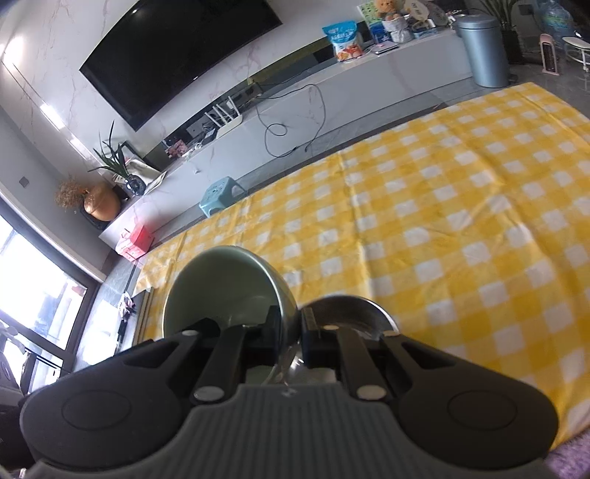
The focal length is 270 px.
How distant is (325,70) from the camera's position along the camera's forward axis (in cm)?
135.5

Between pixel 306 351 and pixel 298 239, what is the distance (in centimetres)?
36.3

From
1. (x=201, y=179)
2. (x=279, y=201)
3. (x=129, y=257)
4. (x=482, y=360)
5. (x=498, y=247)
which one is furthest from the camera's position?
(x=129, y=257)

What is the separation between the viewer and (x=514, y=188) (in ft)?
0.910

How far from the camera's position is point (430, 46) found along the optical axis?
104.9 cm

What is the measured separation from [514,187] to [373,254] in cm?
22.9

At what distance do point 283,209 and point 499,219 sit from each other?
14.73 inches

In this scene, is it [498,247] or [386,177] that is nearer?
[498,247]

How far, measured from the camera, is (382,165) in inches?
17.68

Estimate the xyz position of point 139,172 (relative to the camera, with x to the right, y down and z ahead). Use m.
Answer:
(-1.158, -0.583, 1.833)

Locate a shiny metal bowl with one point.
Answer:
[354, 313]

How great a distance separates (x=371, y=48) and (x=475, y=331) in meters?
1.636

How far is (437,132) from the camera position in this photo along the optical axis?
0.423 meters

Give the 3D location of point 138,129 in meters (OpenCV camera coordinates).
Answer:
(-1.059, -0.829, 1.591)

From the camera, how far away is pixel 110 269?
2.285 m

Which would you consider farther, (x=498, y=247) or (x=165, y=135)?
(x=165, y=135)

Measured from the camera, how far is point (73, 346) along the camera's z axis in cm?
176.1

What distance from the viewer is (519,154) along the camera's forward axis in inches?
11.66
